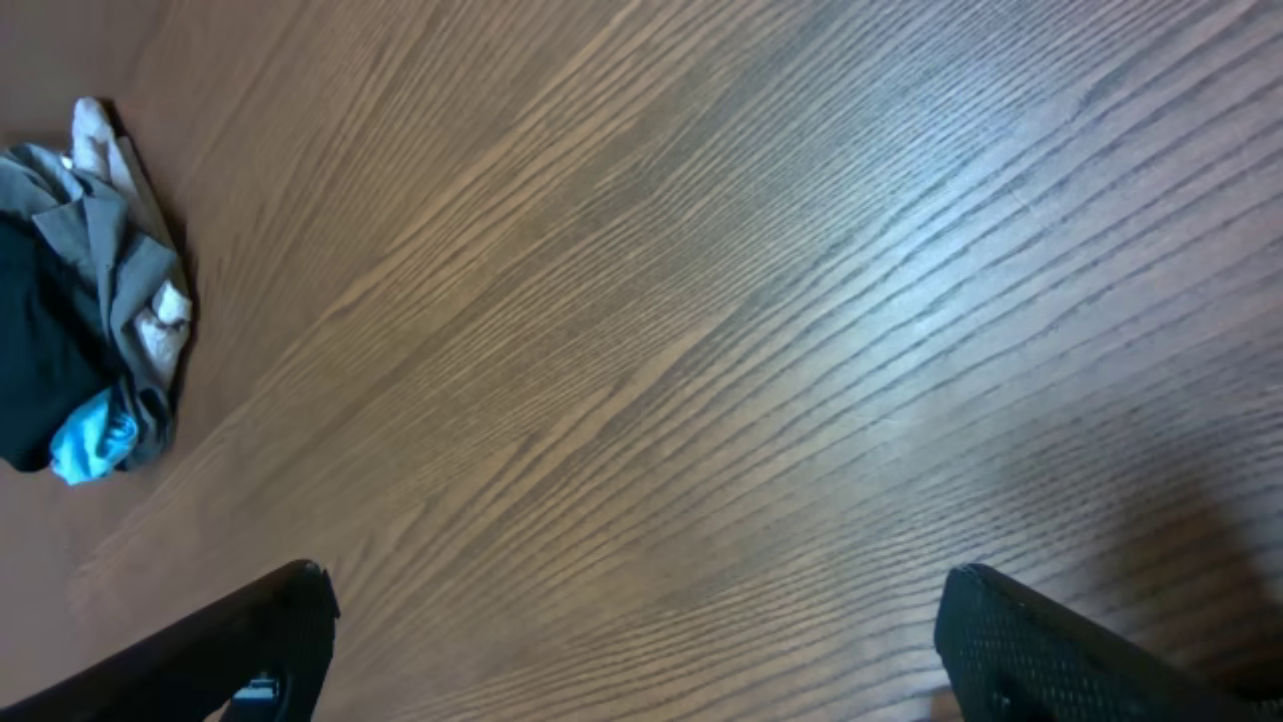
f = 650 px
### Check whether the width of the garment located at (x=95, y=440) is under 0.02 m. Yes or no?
No

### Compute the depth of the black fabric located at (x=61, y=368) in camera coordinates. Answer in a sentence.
From the look of it, the black fabric located at (x=61, y=368) is 0.540 m from the camera.

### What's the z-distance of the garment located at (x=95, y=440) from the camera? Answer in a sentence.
The camera sees the garment located at (x=95, y=440) at a depth of 0.577 m.

